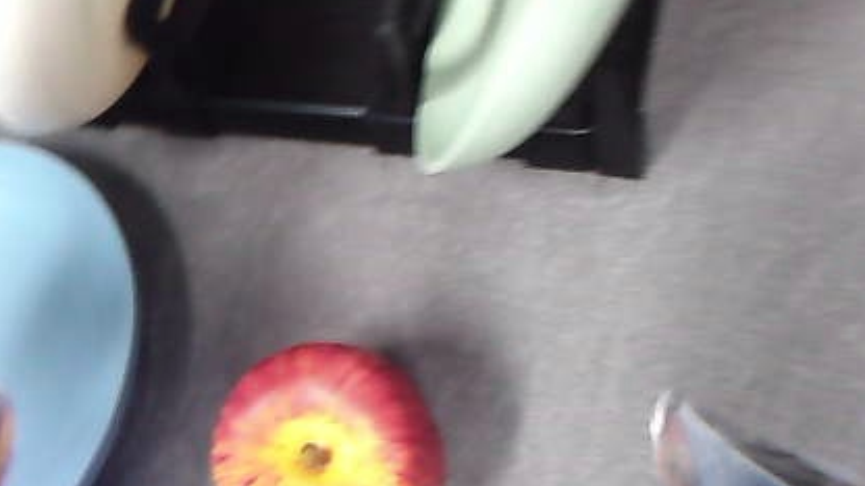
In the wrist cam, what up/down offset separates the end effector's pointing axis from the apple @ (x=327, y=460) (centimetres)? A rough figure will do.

In the tool frame, the up-or-down offset from the tool line to the apple @ (x=327, y=460) is 8 cm down.

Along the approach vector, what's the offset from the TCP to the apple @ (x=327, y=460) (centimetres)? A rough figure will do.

The approach depth from the fingertips to the apple @ (x=327, y=460) is about 11 cm.

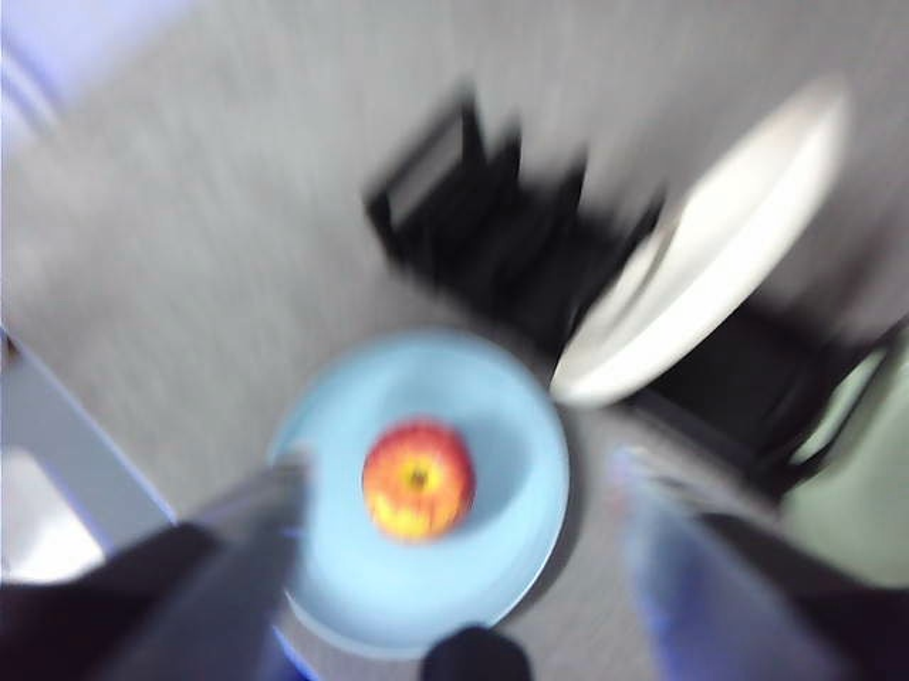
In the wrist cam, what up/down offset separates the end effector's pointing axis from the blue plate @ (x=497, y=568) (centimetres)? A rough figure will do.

In the tool frame, the up-or-down offset from the tool line to the blue plate @ (x=497, y=568) is 20 cm down.

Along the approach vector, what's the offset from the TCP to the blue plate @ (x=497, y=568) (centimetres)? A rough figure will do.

The approach depth from the fingertips to the blue plate @ (x=497, y=568) is about 20 cm.

